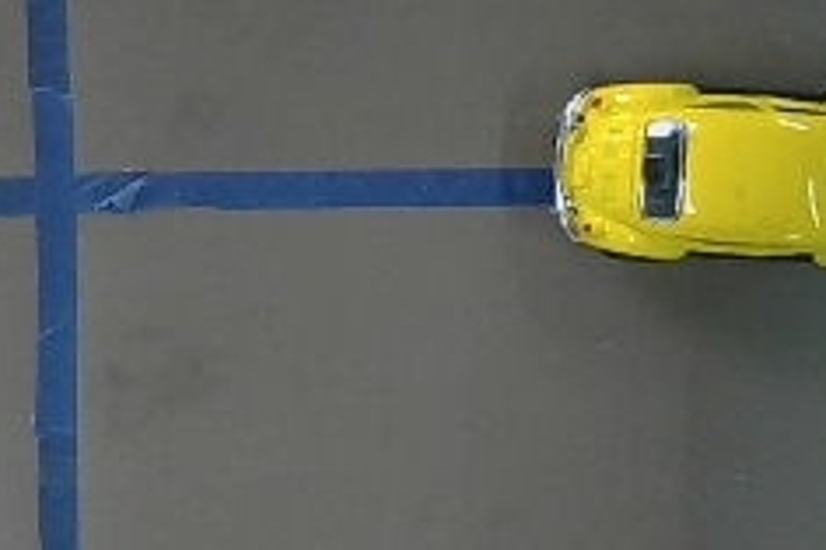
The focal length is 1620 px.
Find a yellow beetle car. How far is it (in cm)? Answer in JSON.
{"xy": [673, 166], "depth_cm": 41.1}
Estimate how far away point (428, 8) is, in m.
0.43
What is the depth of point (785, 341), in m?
0.46
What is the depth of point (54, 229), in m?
0.42
